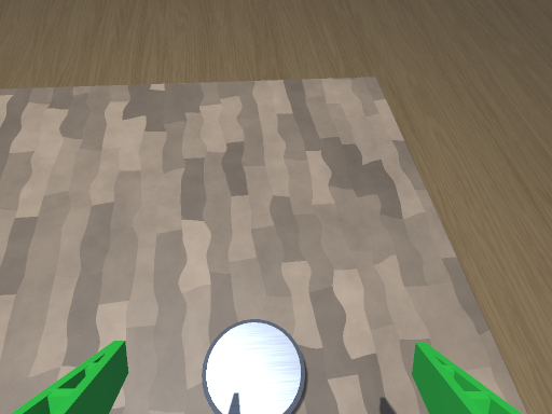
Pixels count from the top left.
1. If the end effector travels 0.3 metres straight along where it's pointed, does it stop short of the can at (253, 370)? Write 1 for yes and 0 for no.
0
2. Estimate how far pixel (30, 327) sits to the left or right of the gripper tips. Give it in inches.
Close to 8.8 inches left.
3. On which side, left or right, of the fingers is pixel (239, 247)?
The answer is left.
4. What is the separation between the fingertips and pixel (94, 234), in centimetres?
33.1 centimetres in a straight line.
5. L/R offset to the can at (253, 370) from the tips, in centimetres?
Approximately 1.5 centimetres left.
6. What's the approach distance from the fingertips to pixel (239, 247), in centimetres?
That'd be 26.4 centimetres.
